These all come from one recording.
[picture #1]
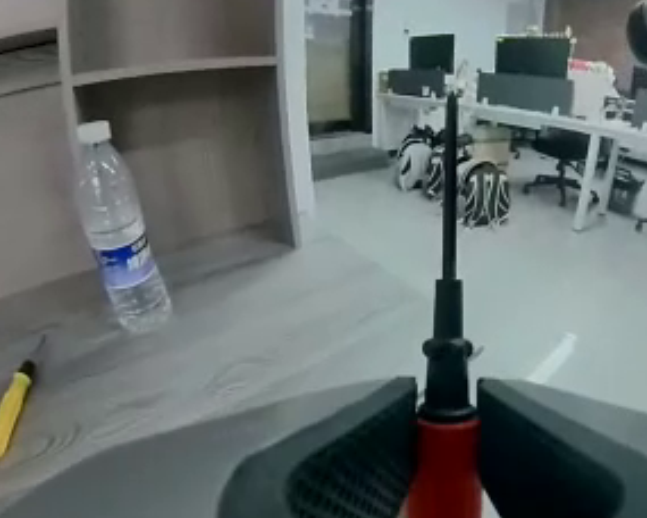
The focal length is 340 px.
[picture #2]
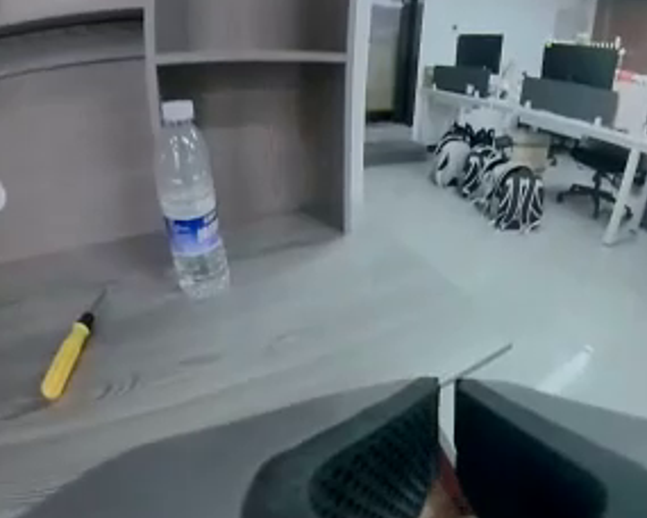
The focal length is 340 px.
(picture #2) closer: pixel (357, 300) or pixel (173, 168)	pixel (173, 168)
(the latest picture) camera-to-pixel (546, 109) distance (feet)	6
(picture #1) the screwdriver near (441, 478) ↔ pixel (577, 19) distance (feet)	18
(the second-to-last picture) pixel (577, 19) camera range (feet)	10
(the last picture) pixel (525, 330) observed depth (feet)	4
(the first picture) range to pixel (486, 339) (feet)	4
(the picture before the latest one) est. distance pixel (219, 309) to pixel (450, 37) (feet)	10
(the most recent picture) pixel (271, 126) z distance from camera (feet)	2
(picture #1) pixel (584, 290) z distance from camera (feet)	4
